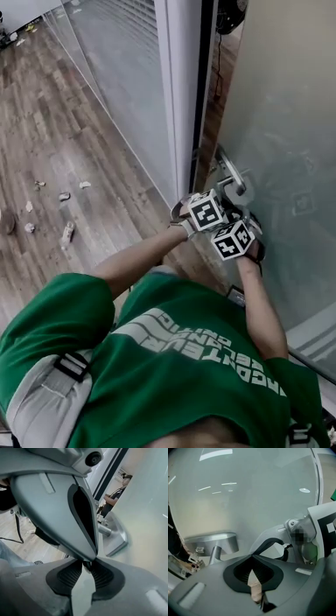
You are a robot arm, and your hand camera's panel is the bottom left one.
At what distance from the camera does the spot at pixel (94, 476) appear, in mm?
146mm
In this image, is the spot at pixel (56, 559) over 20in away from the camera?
yes
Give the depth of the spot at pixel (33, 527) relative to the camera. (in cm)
107.7cm
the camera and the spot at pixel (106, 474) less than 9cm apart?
no
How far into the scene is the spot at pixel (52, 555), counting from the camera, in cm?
91.2cm
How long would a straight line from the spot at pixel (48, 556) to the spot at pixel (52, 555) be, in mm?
65mm
